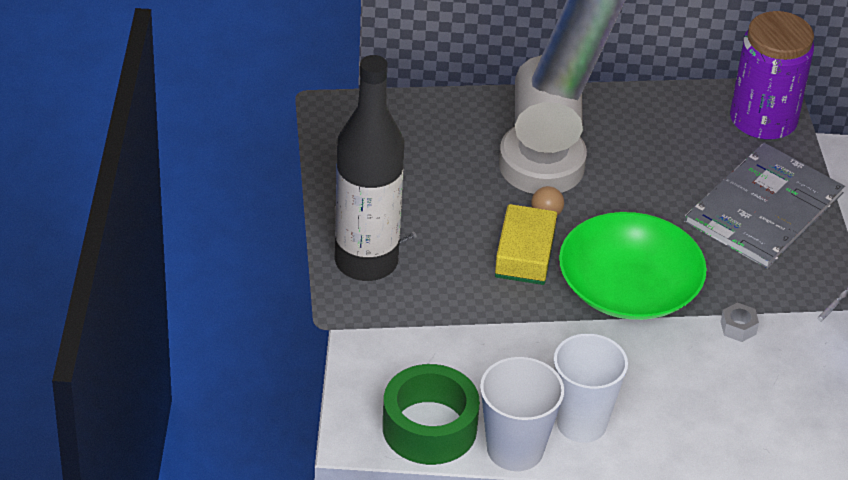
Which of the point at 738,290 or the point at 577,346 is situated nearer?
the point at 577,346

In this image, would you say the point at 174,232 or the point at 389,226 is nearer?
the point at 389,226

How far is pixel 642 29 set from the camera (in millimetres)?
3158

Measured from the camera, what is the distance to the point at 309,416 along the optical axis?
3254 millimetres

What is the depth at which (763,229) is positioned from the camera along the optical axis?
2.676m

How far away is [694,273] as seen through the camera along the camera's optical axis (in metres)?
2.597

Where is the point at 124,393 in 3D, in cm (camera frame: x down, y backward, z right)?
(18.9, -273.0, -37.0)

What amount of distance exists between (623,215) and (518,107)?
18.0 cm

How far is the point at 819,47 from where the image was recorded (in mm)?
3166

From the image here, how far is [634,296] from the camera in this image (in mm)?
2597

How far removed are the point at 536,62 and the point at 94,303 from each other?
625mm

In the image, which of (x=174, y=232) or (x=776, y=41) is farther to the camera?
(x=174, y=232)

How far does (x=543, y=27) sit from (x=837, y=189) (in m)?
0.600

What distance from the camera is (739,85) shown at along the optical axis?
278.2cm

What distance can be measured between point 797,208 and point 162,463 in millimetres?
1023

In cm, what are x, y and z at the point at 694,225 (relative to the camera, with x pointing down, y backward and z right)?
(-1.8, -269.1, 32.9)

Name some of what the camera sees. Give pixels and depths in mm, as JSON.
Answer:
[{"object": "jar", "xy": [772, 75], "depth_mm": 2731}, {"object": "cup", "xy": [588, 384], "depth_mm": 2455}]

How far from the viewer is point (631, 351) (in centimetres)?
254.0
